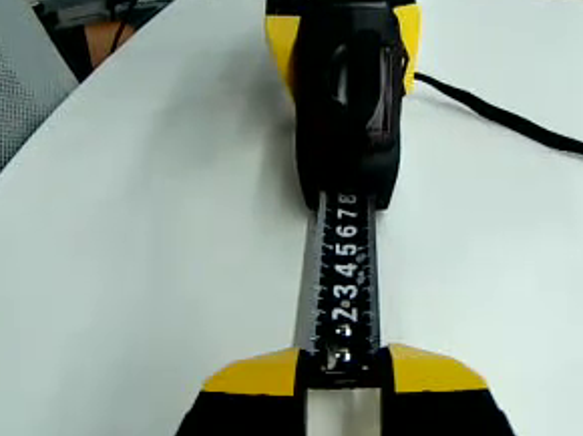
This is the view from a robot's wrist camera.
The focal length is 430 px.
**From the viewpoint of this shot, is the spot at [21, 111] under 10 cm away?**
No

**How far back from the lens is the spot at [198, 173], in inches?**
8.8 in

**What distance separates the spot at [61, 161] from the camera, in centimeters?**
24.2 cm

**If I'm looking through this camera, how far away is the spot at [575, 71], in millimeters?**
281 mm

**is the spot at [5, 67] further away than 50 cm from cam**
No

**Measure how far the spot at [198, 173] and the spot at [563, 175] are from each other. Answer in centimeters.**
19.8 cm

